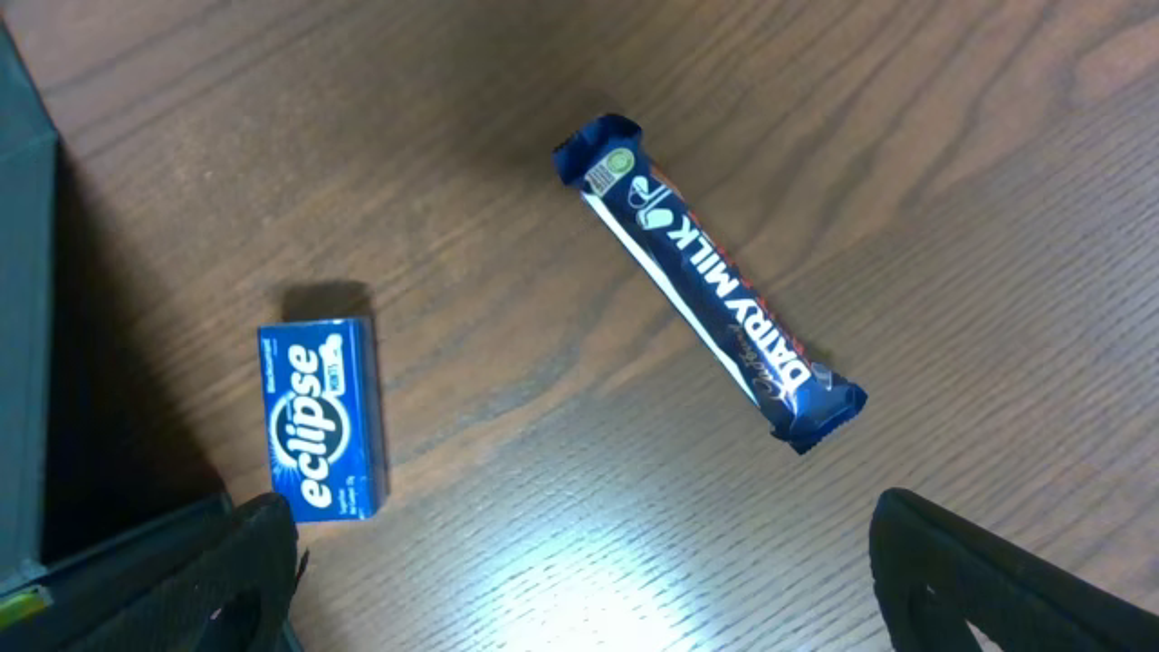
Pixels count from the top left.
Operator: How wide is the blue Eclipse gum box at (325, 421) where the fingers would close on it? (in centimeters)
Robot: 4.1
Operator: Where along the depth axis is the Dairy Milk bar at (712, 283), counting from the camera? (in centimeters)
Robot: 20.9
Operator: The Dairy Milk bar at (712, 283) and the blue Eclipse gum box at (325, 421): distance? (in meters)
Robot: 0.153
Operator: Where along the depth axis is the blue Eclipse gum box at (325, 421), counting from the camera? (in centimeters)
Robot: 22.2
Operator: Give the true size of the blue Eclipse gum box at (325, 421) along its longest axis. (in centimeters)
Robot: 7.7
